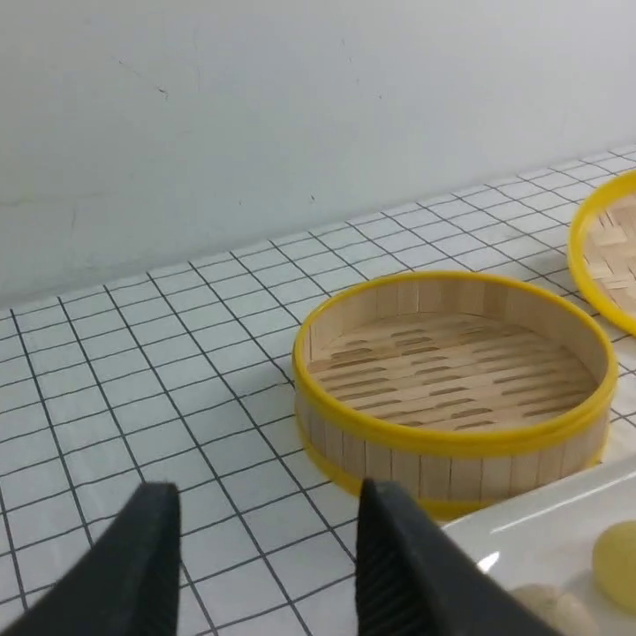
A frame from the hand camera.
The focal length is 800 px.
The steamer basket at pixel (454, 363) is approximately 20.5 cm in width.
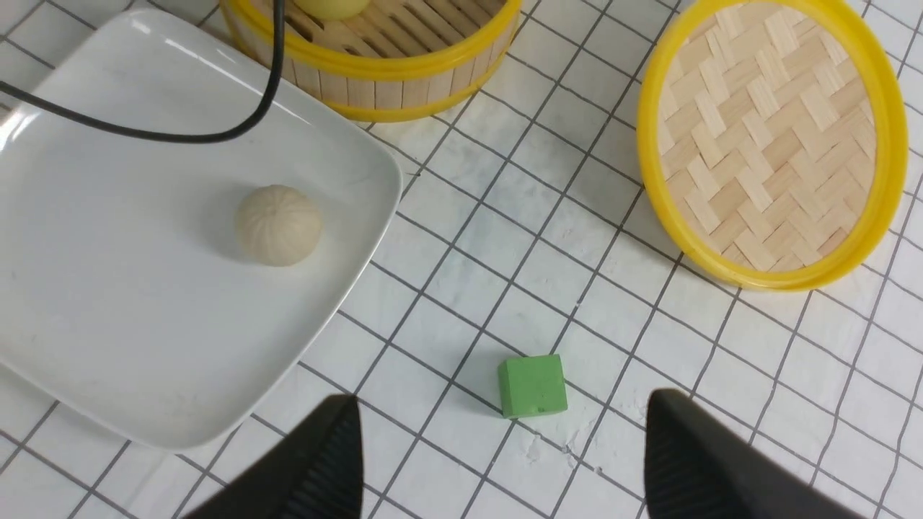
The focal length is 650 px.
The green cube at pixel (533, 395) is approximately 4.0 cm in width.
